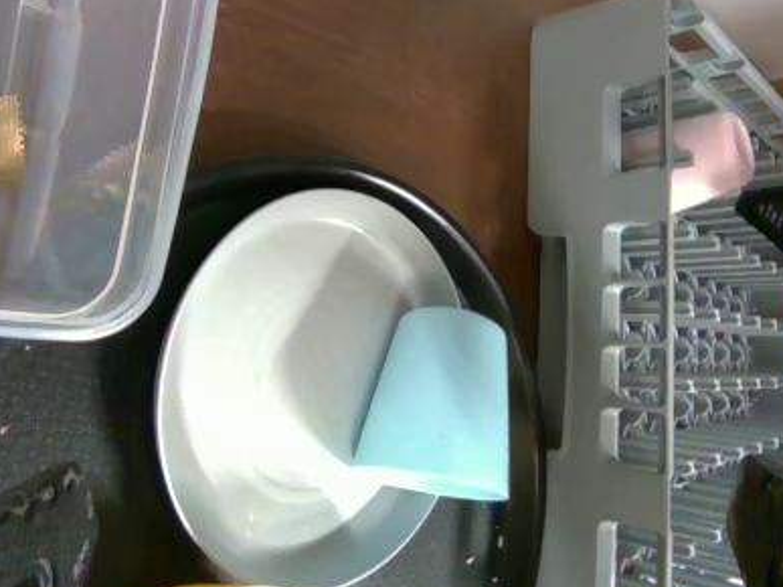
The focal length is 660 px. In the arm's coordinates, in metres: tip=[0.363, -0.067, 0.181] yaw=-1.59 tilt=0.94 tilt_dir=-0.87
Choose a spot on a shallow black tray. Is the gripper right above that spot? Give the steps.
Shallow black tray: pixel (39, 403)
Going straight down, the gripper lands at: (14, 394)
Gap right in the image ≈ 0.009 m
Gap up in the image ≈ -0.004 m
Image right, in the arm's axes = (cos(yaw), sin(yaw)) = (cos(-1.59), sin(-1.59)) = (-0.019, -1.000)
Image up, in the arm's axes = (-sin(yaw), cos(yaw)) = (1.000, -0.019)
Move = gap right × image right + gap up × image up = 0.009 × (-0.019, -1.000) + (-0.004) × (1.000, -0.019) = (-0.004, -0.009) m
Target = tip + move = (0.363, -0.067) + (-0.004, -0.009) = (0.359, -0.076) m
Distance to move = √((-0.004)² + (-0.009)²) = 0.010 m
Lined up (within 0.02 m)? 0.010 < 0.02, so yes
